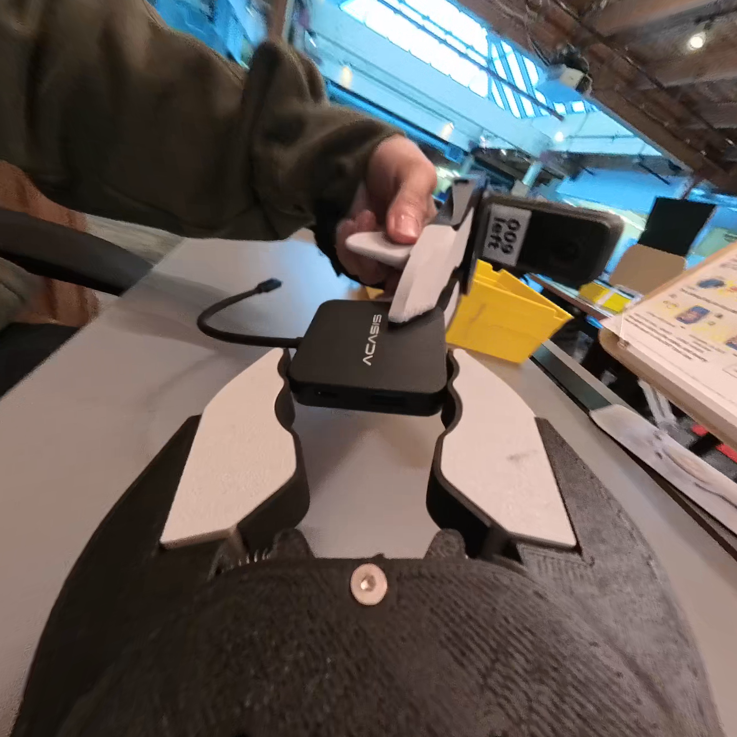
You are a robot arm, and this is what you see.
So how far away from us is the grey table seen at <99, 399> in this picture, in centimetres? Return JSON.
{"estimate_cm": 18.6}
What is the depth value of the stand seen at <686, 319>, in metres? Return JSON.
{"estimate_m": 0.388}
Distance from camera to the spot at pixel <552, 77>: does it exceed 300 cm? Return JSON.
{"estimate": true}
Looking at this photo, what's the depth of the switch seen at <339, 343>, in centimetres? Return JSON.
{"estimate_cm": 12.8}
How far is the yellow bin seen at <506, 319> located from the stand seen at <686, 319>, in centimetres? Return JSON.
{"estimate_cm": 20.7}
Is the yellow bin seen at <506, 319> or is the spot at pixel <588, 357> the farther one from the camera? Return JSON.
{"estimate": "spot at pixel <588, 357>"}
